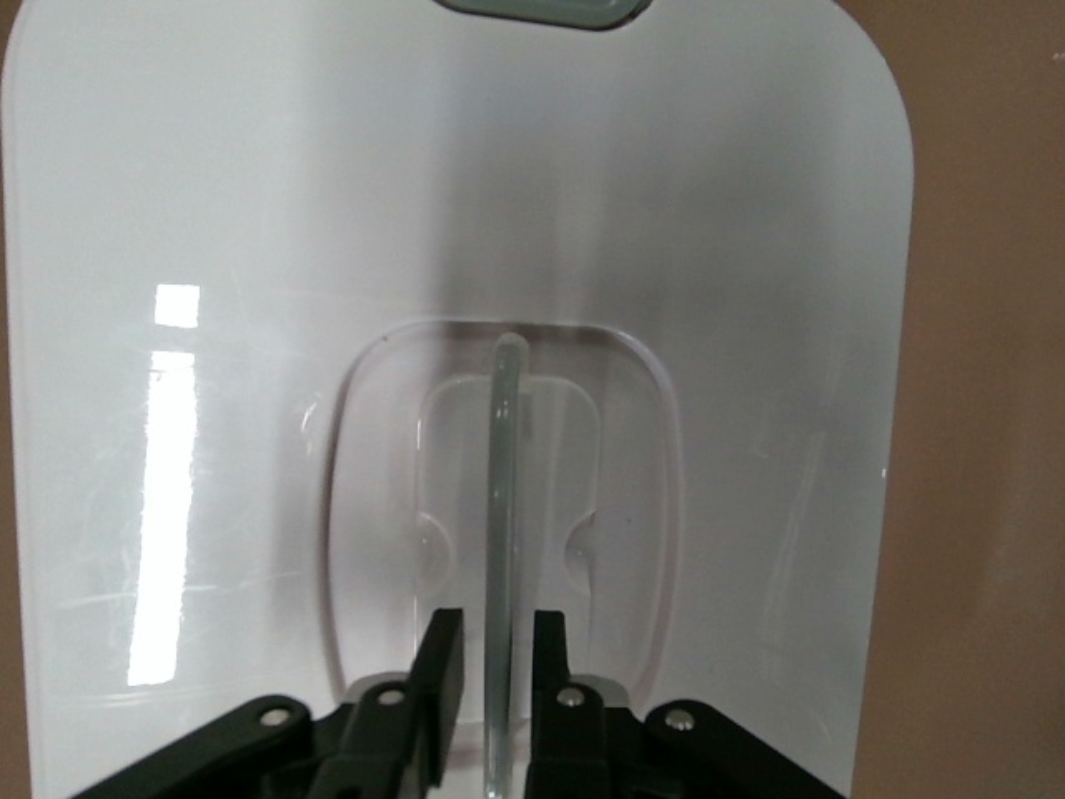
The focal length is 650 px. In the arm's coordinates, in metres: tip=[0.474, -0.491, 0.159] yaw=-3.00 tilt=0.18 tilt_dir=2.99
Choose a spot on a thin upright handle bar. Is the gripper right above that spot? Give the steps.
Thin upright handle bar: at (503, 501)
Going straight down, the gripper lands at: (493, 635)
Offset right in the picture ≈ 0.005 m
Offset up in the picture ≈ 0.033 m
Picture right, in the arm's axes = (cos(yaw), sin(yaw)) = (cos(-3.00), sin(-3.00)) = (-0.990, -0.141)
Picture up, in the arm's axes = (-sin(yaw), cos(yaw)) = (0.141, -0.990)
Move = offset right · picture right + offset up · picture up = 0.005 · (-0.990, -0.141) + 0.033 · (0.141, -0.990) = (0.000, -0.033) m
New position = tip + move = (0.474, -0.491) + (0.000, -0.033) = (0.474, -0.524) m
Length of the move = √(0.000² + (-0.033)²) = 0.033 m
Lined up (within 0.02 m)? 0.033 ≥ 0.02, so no
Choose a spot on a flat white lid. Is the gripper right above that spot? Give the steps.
Flat white lid: at (250, 250)
Going straight down, the gripper lands at: (493, 635)
Offset right in the picture ≈ -0.061 m
Offset up in the picture ≈ 0.104 m
Picture right, in the arm's axes = (cos(yaw), sin(yaw)) = (cos(-3.00), sin(-3.00)) = (-0.990, -0.141)
Picture up, in the arm's axes = (-sin(yaw), cos(yaw)) = (0.141, -0.990)
Move = offset right · picture right + offset up · picture up = -0.061 · (-0.990, -0.141) + 0.104 · (0.141, -0.990) = (0.075, -0.094) m
New position = tip + move = (0.474, -0.491) + (0.075, -0.094) = (0.549, -0.585) m
Length of the move = √(0.075² + (-0.094)²) = 0.120 m
Lined up (within 0.02 m)? 0.120 ≥ 0.02, so no
